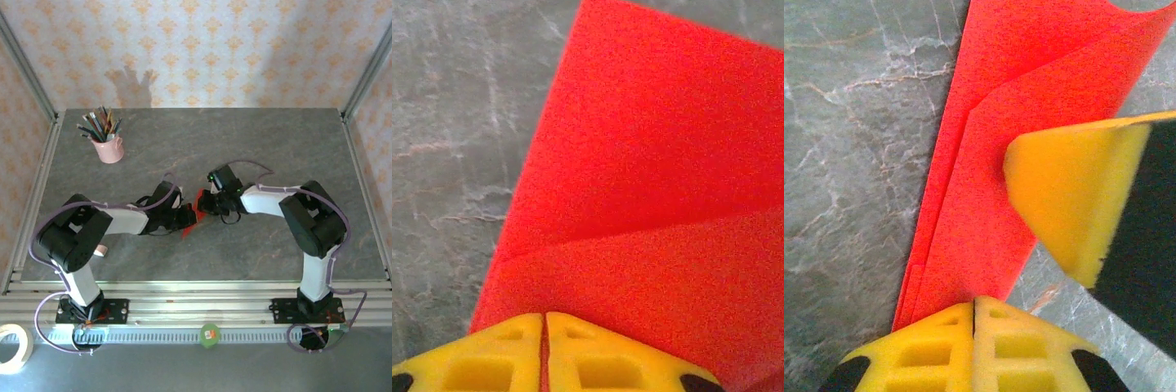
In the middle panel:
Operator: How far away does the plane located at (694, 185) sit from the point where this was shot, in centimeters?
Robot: 7.4
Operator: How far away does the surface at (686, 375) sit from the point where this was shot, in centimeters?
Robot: 6.6
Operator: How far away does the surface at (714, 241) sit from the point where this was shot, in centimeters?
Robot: 7.3
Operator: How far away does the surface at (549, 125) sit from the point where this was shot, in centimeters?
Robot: 8.8
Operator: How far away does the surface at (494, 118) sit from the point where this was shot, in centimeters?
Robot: 9.8
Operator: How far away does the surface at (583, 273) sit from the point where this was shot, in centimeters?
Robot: 8.6
